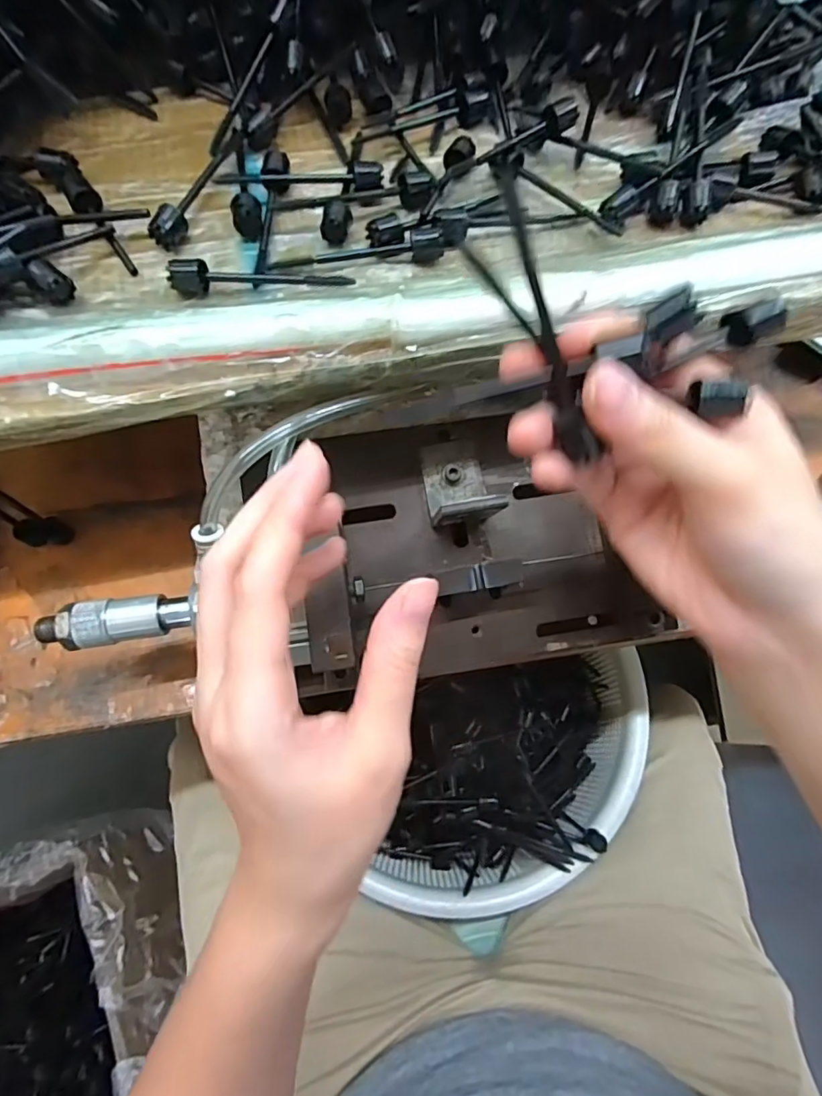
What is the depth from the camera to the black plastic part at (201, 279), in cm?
25.7
